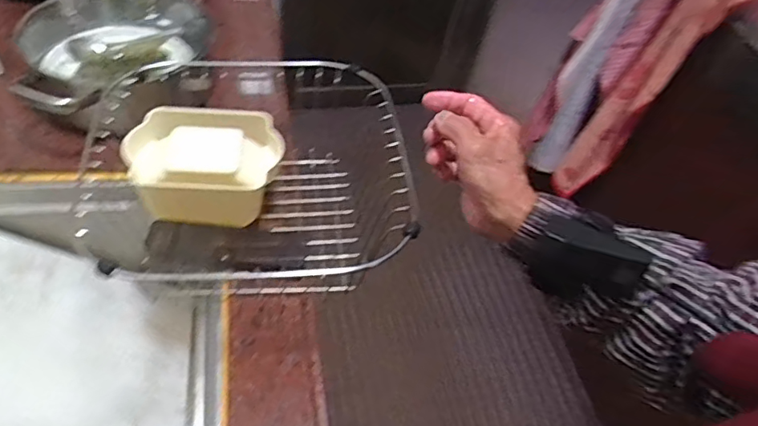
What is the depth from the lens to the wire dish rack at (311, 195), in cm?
66.6
